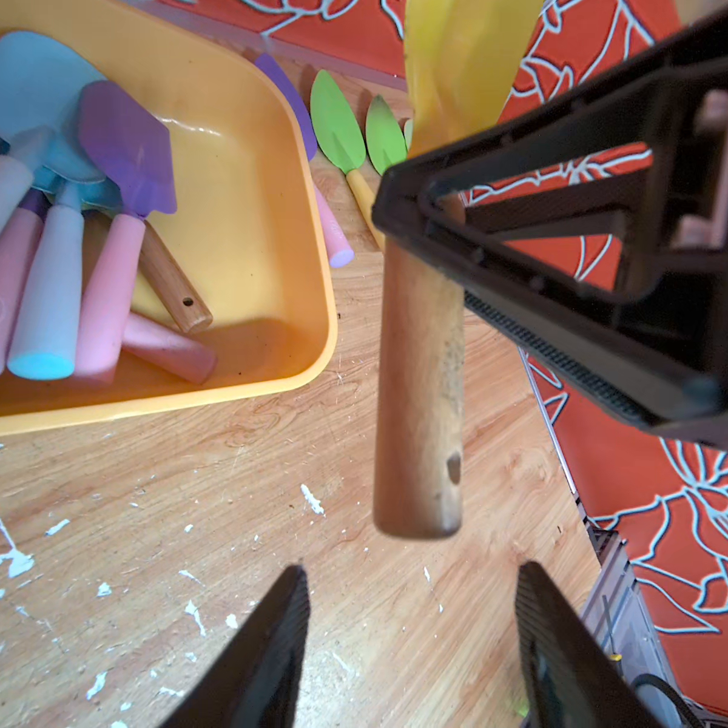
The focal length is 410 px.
[request] What is the depth gap between the gripper fingertips and the storage box seen at 318,353, along the approach direction only? Report lengths in cm. Roughly is fine.
[reply] About 20 cm.
[request] Would the gripper have to move left or right to meet the storage box seen at 318,353?
[reply] The answer is left.
